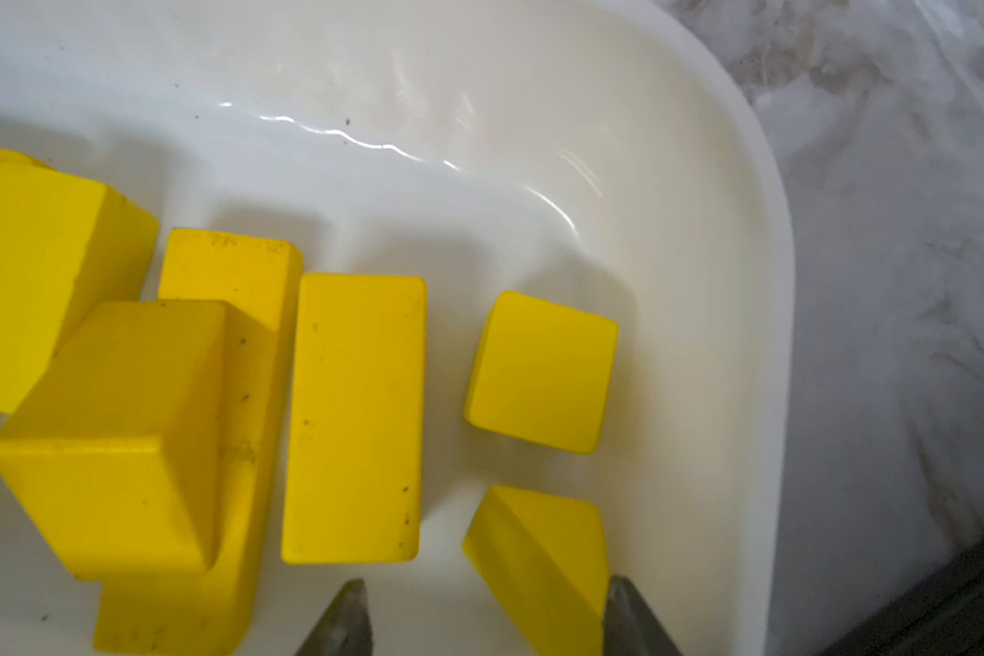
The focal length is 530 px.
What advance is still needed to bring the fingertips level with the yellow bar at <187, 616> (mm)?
Approx. 12 millimetres.

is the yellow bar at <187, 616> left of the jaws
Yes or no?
Yes.

